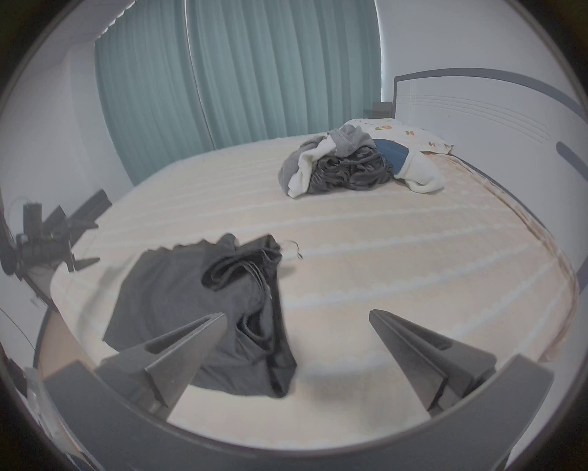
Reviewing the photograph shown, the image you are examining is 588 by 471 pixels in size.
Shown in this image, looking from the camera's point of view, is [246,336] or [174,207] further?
[174,207]

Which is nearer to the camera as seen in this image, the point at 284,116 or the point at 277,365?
the point at 277,365

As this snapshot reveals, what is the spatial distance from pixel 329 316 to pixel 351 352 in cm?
4.5

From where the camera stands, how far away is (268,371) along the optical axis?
0.120 m

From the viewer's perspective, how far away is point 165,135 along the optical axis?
4.347 feet

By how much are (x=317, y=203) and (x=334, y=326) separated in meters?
0.246

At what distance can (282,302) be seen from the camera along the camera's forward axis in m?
0.184

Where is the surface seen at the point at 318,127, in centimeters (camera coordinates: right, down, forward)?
(23.7, -103.5, 133.2)

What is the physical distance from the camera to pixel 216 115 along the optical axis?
1246mm

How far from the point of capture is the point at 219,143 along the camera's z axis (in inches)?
56.79

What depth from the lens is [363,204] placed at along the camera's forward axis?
31.3 cm

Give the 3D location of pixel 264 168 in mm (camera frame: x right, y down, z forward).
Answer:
(-109, -251, 558)

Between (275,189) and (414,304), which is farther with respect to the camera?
(275,189)

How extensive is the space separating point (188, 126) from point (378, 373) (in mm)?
2118

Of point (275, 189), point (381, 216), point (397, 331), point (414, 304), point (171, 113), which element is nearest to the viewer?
point (397, 331)

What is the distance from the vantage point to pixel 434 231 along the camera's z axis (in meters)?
0.228

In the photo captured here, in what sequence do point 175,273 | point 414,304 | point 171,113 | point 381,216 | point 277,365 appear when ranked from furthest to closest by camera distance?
point 171,113 > point 381,216 > point 175,273 > point 414,304 > point 277,365

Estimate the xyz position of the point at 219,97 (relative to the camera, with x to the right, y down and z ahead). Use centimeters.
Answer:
(-71.1, -131.8, 112.5)

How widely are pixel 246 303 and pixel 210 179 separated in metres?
0.571

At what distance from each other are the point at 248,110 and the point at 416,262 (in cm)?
171.1

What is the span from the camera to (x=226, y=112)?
48.60 inches

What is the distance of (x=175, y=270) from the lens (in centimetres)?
19.9

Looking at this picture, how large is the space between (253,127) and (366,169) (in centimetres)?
147.7
